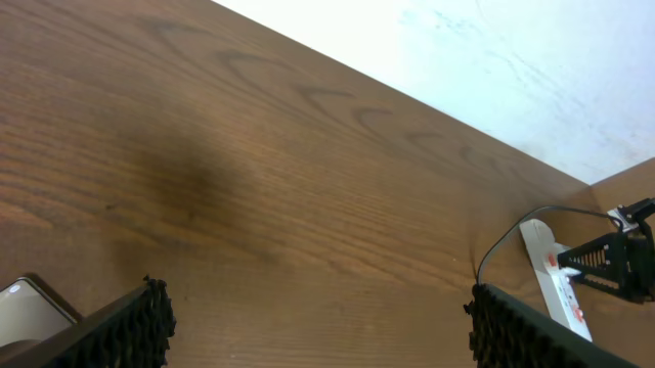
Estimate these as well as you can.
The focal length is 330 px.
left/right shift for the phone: left 0.190m
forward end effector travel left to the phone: 0.082m
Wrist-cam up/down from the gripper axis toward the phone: down
